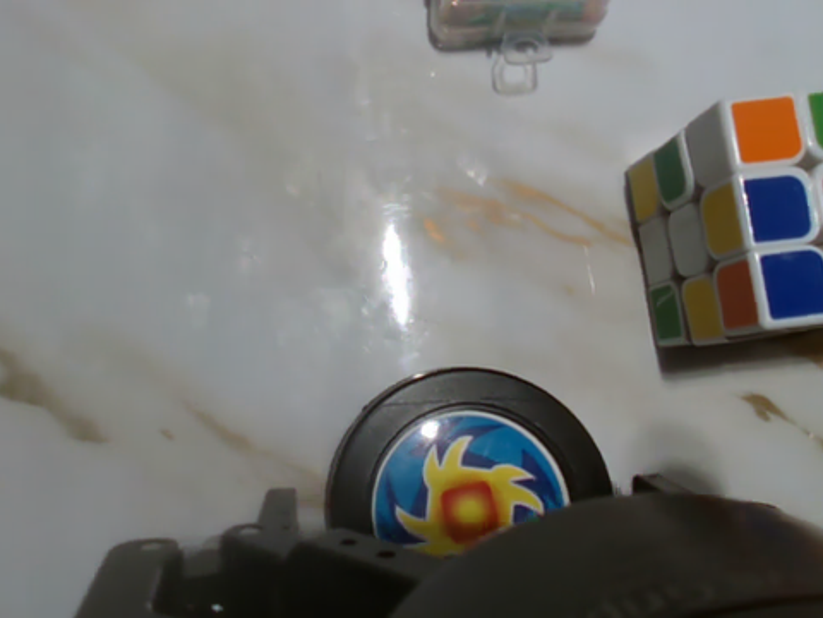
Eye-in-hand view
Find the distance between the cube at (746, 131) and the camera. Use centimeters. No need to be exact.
Close to 18 cm.

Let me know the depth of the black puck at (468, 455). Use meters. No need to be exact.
Estimated at 0.20 m.

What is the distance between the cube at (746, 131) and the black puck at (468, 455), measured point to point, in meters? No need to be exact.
About 0.10 m.

